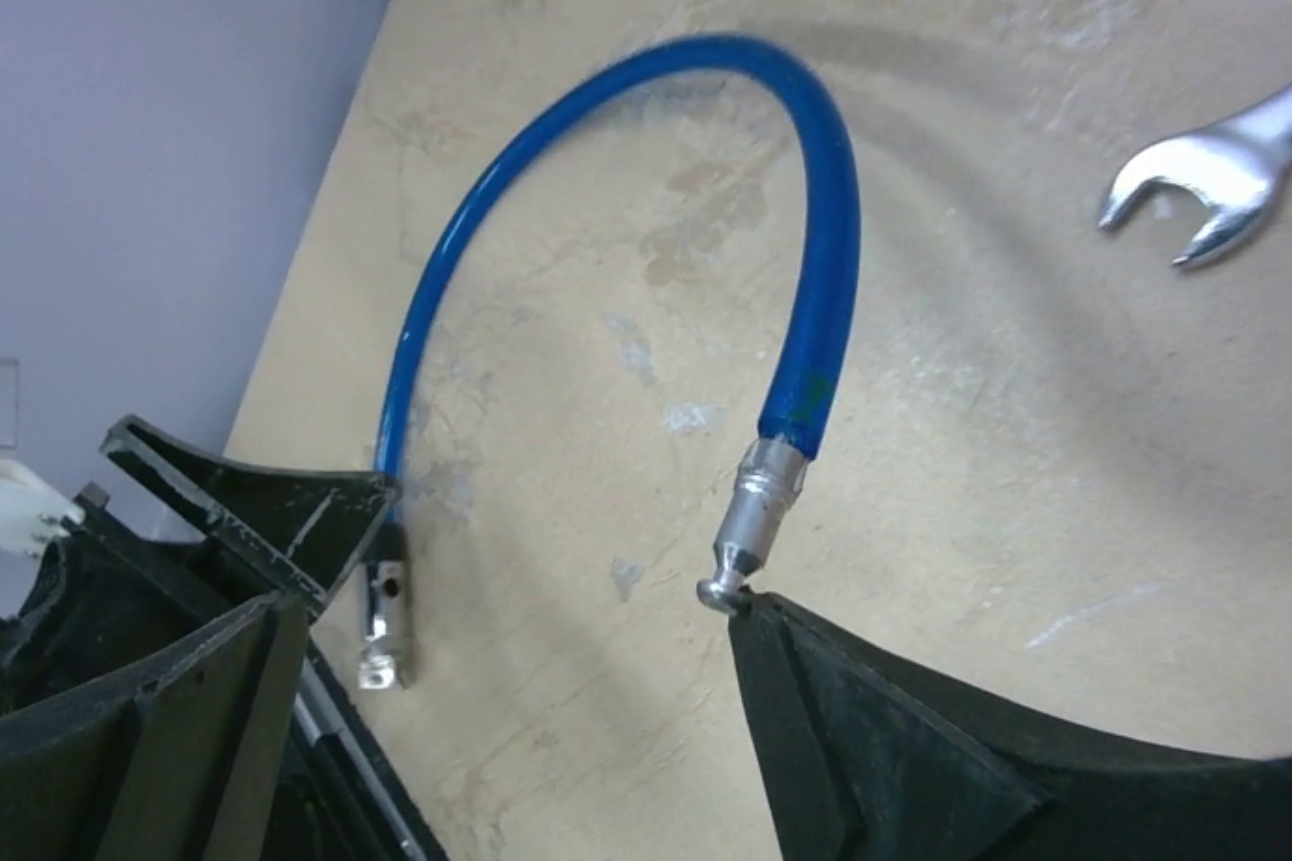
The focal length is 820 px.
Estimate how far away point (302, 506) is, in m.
0.323
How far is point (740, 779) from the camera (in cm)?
29.3
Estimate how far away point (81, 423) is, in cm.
56.0
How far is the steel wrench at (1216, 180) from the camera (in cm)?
21.5
